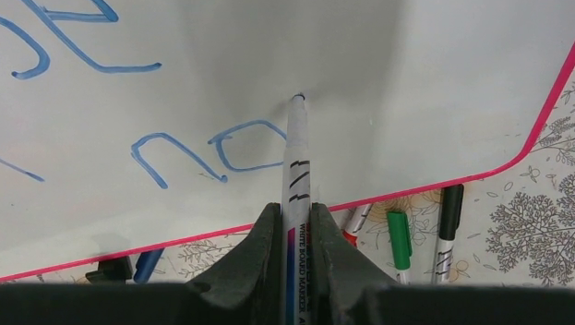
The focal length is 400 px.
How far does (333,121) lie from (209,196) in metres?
0.086

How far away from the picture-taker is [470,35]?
161 millimetres

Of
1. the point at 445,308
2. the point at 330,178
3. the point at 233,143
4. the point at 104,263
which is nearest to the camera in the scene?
the point at 445,308

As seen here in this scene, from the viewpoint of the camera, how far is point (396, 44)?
0.161m

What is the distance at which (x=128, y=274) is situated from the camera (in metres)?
0.298

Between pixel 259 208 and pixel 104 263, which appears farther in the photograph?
pixel 104 263

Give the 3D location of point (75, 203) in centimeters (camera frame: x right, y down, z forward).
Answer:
(-11.7, 2.3, 22.2)

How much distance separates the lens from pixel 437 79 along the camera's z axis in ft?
0.589

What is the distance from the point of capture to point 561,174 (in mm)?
267

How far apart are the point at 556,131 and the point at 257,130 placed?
21.0cm

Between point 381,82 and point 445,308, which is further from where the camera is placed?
point 381,82

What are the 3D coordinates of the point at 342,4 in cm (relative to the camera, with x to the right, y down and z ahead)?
(2.0, -5.8, 14.5)

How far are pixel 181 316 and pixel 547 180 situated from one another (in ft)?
0.982

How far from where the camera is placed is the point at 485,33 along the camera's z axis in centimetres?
16.0

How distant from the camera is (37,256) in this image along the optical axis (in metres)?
0.267

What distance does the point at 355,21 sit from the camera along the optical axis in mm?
151

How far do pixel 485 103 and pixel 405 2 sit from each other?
8.0 cm

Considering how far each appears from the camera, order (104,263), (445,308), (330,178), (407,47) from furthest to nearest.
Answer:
(104,263)
(330,178)
(407,47)
(445,308)

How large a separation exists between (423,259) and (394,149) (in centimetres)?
10.7

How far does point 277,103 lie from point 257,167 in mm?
48

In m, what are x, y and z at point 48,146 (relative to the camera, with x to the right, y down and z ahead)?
(-0.108, -0.007, 0.181)

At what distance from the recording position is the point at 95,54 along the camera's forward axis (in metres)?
0.141

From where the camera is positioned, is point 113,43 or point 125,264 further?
point 125,264
